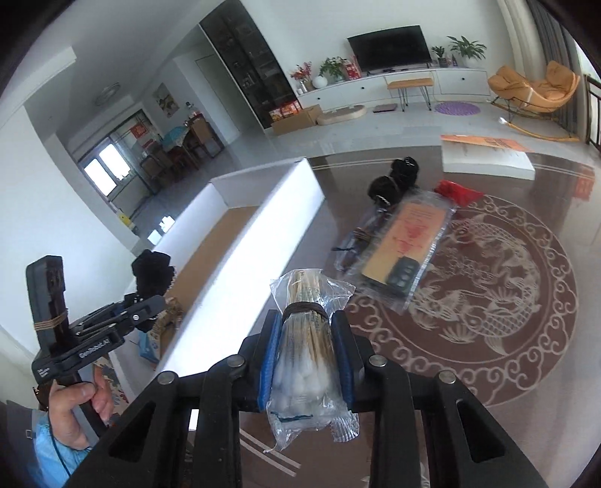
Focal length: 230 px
closest to lens, the spot at pixel (191, 371) or the spot at pixel (135, 347): the spot at pixel (191, 371)
further back: the spot at pixel (252, 148) or the spot at pixel (385, 268): the spot at pixel (252, 148)
the spot at pixel (323, 229) distance from lens: 402 mm
the spot at pixel (474, 262) camera distance: 239 mm
the spot at pixel (257, 93) distance to camera: 2763 mm
